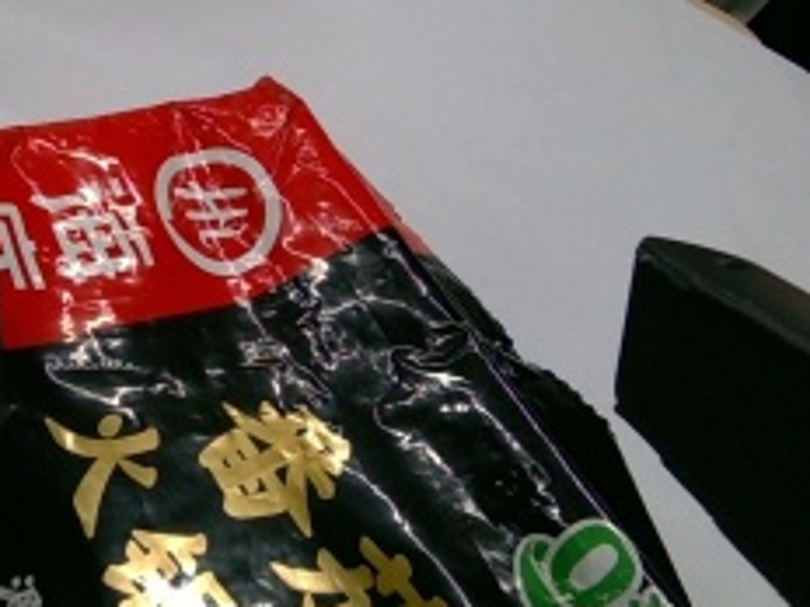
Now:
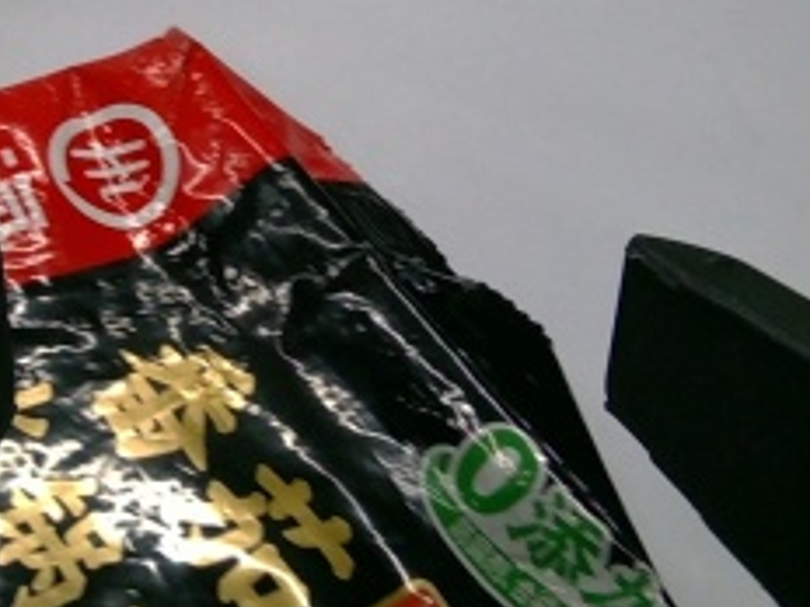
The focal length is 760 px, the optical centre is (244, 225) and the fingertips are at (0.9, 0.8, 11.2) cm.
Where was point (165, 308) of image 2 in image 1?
[264, 363]
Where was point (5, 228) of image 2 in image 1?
[112, 262]
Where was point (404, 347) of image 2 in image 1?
[503, 433]
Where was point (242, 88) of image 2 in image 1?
[337, 151]
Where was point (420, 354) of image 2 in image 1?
[519, 441]
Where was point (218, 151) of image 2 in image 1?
[323, 212]
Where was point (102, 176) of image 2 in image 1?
[201, 218]
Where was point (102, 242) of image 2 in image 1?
[202, 287]
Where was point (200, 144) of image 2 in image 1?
[304, 202]
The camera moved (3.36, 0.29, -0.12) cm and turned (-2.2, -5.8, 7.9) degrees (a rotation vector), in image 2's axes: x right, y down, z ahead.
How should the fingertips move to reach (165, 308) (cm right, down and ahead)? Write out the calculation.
In image 1: (264, 363)
Lens distortion: small
With the camera's turn undone = (264, 363) rotated by (2.2, 5.8, -7.9) degrees = (358, 325)
Disparity in x = 358 - 165 = 193 px
Pixels from centre = 358 - 244 = 114 px
Depth = (focal length · move right - pixels from centre · move ahead) / disparity = (760 · 3.36 - 114 · (-0.12)) / 193 = (2553.6 - (-13.68)) / 193 = 2567.28 / 193 = 13.3 cm
Right of the camera = (x - centre x) · depth / focal length = (165 - 244) · 13.3 / 760 = -1.4 cm
Down from the camera = (y - centre y) · depth / focal length = (308 - 225) · 13.3 / 760 = 1.5 cm
Offset = (right, down, depth) - fingertips = (-1.4, 1.5, 13.3) - (0.9, 0.8, 11.2) = (-2.3, 0.7, 2.1) cm
Would the fingertips close on that exact spot? no
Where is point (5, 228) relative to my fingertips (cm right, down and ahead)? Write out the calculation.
In image 1: (112, 262)
Lens distortion: small
With the camera's turn undone = (112, 262) rotated by (2.2, 5.8, -7.9) degrees = (194, 245)
Disparity in x = 194 - 5 = 189 px
Pixels from centre = 194 - 244 = -50 px
Depth = (focal length · move right - pixels from centre · move ahead) / disparity = (760 · 3.36 - (-50) · (-0.12)) / 189 = (2553.6 - 6) / 189 = 2547.6 / 189 = 13.5 cm
Right of the camera = (x - centre x) · depth / focal length = (5 - 244) · 13.5 / 760 = -4.2 cm
Down from the camera = (y - centre y) · depth / focal length = (228 - 225) · 13.5 / 760 = 0.1 cm
Offset = (right, down, depth) - fingertips = (-4.2, 0.1, 13.5) - (0.9, 0.8, 11.2) = (-5.1, -0.7, 2.3) cm
Would the fingertips close on that exact spot? no
